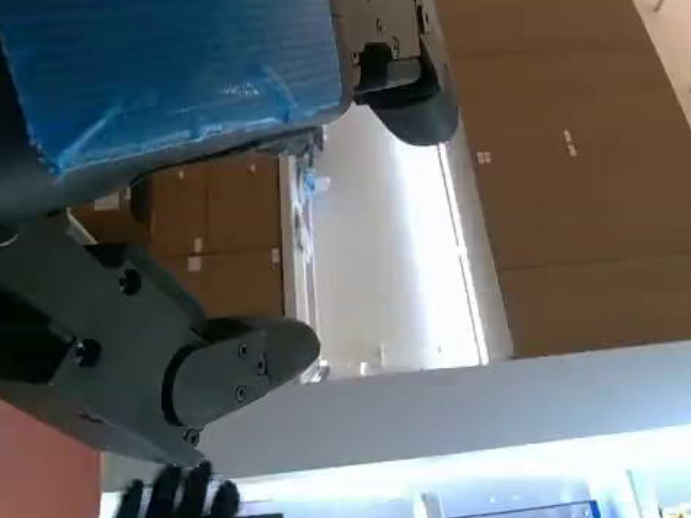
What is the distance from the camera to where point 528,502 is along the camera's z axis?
3.376 ft

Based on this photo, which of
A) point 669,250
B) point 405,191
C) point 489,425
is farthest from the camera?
point 405,191

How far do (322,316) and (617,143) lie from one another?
1245mm

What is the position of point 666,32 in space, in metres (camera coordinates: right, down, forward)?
(1.543, -1.086, 2.657)

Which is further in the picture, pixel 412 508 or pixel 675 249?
pixel 675 249

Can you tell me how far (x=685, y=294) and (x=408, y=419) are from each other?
4.063ft

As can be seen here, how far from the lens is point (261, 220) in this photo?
1.972 metres

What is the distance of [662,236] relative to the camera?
1.818 meters

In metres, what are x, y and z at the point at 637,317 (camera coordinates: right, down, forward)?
(0.885, 0.178, 1.699)

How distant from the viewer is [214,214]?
1.974 m

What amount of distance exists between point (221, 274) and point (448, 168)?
0.992 metres

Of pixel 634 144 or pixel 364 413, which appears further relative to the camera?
pixel 634 144

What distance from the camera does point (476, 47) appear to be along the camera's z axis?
7.319 ft

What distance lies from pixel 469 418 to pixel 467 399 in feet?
0.102

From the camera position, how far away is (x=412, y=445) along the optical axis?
0.922m

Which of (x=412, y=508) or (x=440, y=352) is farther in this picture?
(x=440, y=352)

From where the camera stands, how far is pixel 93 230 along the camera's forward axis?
70.61 inches

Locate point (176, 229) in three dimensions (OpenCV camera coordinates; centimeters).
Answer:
(-57.1, -10.2, 194.9)

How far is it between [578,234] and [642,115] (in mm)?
592

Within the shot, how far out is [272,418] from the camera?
95.6cm

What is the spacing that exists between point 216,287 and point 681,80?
2.256m

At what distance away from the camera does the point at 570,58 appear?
2179mm

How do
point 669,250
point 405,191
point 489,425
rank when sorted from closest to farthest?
point 489,425, point 669,250, point 405,191
